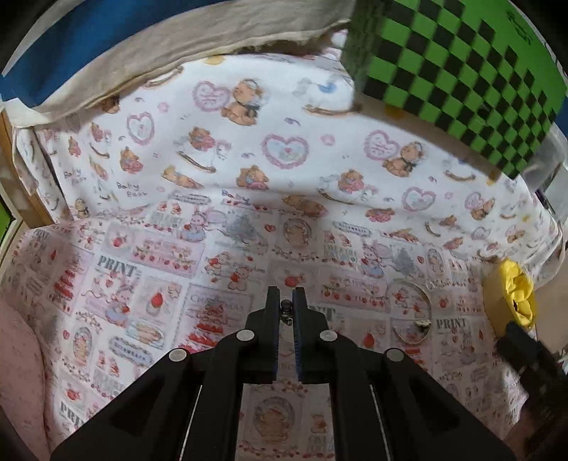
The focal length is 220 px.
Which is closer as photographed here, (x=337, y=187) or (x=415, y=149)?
(x=415, y=149)

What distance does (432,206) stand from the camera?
0.591ft

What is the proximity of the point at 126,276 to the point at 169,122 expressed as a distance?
0.139 m

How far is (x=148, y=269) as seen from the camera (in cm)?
16.4

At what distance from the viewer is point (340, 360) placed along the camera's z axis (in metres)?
0.063

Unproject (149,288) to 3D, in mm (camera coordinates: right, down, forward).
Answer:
(-112, 43, 155)

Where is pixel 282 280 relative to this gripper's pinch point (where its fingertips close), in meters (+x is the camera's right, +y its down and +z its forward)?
(0.000, 0.001, 0.045)

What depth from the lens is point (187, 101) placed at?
0.131 meters

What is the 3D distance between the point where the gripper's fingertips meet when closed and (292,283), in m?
0.045

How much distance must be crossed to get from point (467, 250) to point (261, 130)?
1.005ft

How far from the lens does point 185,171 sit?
0.191m

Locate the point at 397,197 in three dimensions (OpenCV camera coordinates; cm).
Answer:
(10.6, -3.6, 18.1)

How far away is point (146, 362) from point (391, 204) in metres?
0.250

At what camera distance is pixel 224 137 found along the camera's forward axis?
157 millimetres

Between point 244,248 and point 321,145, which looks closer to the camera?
point 321,145

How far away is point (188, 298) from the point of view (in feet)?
0.510

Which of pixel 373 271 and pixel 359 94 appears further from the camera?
pixel 373 271

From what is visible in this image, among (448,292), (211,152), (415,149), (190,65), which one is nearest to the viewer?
(190,65)

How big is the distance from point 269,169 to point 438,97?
142 mm

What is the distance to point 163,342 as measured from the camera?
0.131 m

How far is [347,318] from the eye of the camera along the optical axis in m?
0.162

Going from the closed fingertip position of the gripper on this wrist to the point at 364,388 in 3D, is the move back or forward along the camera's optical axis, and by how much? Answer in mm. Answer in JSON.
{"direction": "back", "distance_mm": 81}

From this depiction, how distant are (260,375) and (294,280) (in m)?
0.113

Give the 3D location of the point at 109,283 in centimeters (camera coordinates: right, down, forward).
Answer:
(-15.8, 4.3, 15.0)

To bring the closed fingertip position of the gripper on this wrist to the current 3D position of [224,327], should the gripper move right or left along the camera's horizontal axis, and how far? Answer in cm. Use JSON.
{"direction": "left", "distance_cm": 4.2}

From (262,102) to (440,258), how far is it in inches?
10.22

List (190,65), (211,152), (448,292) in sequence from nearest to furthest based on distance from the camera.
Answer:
(190,65), (211,152), (448,292)
